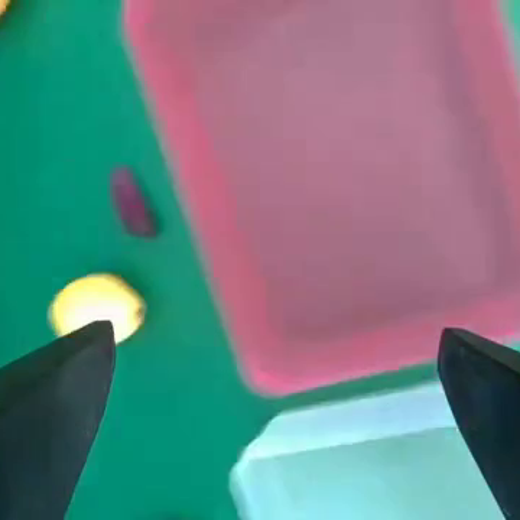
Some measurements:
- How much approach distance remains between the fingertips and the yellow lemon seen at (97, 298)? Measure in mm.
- 204mm
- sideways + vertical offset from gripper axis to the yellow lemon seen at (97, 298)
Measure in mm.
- Left: 111mm; down: 83mm
